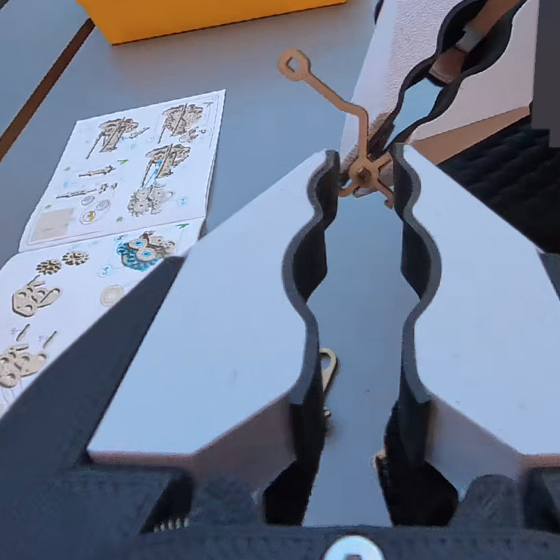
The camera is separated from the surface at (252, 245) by 100 mm.
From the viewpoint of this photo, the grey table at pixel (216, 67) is 500 mm away.
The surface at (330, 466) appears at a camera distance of 264 mm.
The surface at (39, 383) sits 83 mm from the camera.
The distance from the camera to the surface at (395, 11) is 155 mm.
